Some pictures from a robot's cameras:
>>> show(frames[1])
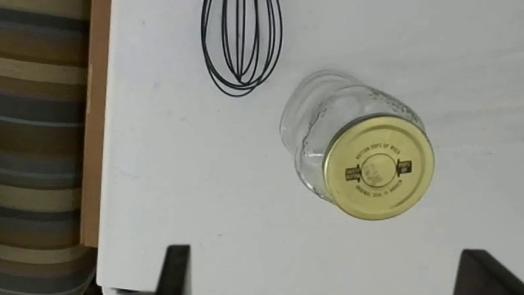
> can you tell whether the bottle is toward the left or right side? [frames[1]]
right
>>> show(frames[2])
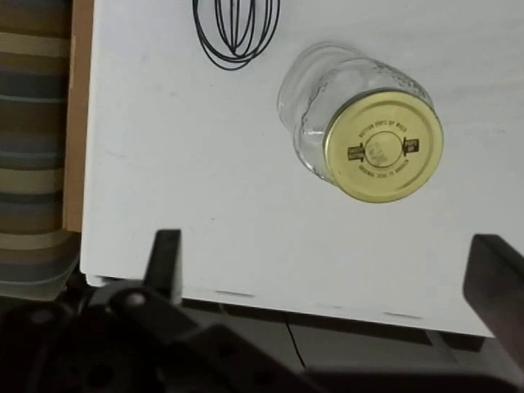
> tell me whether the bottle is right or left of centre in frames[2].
right
